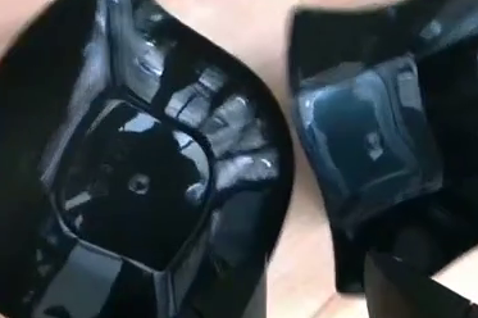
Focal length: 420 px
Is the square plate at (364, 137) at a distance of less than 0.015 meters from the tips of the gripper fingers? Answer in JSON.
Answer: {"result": false}
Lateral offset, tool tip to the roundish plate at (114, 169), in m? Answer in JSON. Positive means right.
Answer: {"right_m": -0.055}
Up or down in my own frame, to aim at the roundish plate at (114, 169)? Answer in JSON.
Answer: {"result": "up"}
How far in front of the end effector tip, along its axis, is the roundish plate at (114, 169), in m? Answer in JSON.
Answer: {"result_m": 0.009}
